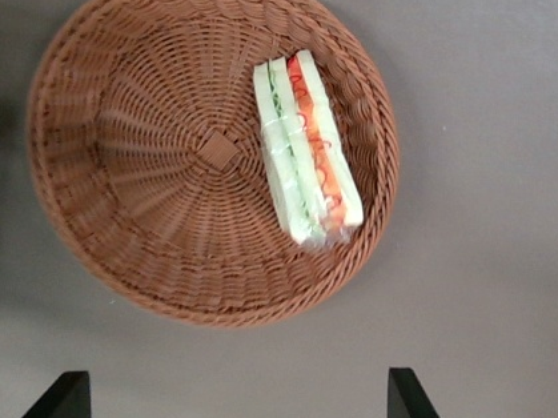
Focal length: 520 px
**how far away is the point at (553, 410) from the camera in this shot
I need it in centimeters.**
around 50.9 centimeters

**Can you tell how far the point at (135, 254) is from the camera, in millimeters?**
around 464 millimeters

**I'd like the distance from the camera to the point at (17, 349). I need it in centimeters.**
around 55.7 centimeters

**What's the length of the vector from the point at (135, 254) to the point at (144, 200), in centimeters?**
around 4.8 centimeters

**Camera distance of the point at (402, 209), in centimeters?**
around 45.2 centimeters

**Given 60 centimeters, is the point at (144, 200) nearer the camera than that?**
yes

